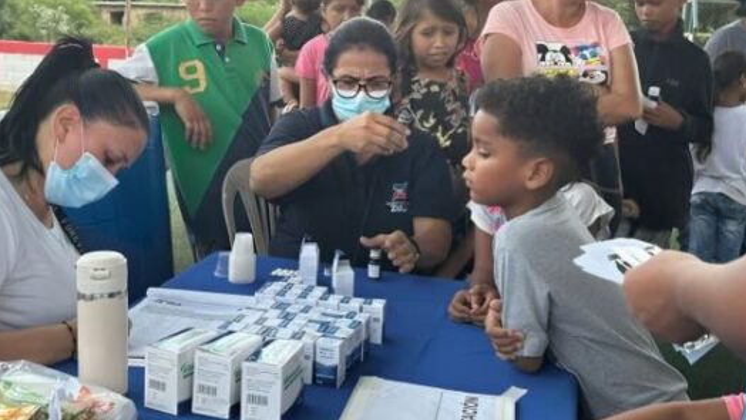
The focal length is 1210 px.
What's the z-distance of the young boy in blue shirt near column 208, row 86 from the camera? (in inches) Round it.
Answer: 144 inches
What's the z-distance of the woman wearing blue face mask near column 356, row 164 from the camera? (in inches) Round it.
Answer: 116 inches
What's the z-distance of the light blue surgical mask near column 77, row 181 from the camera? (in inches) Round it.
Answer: 88 inches
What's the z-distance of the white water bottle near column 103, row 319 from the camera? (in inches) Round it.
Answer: 76 inches
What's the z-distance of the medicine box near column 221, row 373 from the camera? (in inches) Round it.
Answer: 75 inches
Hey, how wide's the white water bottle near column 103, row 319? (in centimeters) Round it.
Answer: 8 centimeters
